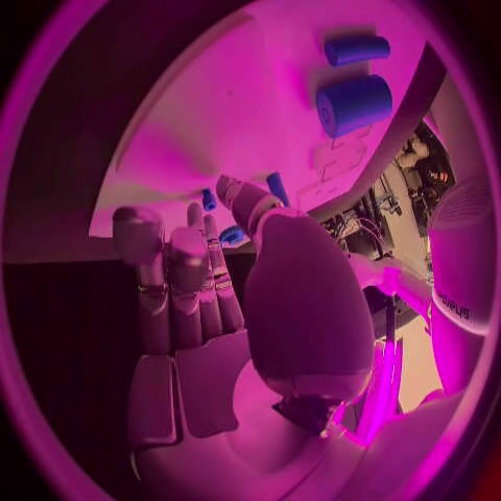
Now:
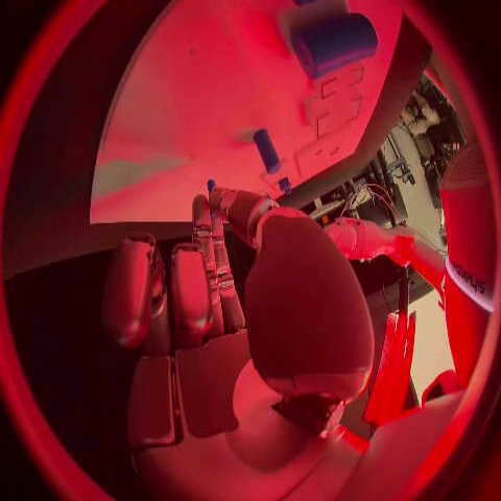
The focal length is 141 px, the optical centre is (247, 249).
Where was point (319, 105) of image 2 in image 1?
[328, 154]
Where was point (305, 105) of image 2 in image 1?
[315, 152]
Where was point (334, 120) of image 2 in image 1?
[338, 167]
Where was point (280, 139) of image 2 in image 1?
[287, 179]
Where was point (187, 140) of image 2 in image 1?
[203, 171]
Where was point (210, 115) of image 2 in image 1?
[230, 151]
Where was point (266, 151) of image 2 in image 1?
[278, 194]
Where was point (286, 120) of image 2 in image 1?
[296, 163]
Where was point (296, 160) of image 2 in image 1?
[298, 197]
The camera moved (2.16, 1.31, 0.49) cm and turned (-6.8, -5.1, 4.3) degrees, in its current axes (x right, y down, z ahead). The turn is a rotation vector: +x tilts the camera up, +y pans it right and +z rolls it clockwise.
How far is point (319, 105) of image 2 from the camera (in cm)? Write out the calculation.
Match in image 1: (328, 154)
Lens distortion: too large to triangulate
Estimated depth ≈ 11.1 cm
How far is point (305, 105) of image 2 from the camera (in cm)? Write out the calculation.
Match in image 1: (315, 152)
Lens distortion: too large to triangulate
Estimated depth ≈ 12.1 cm
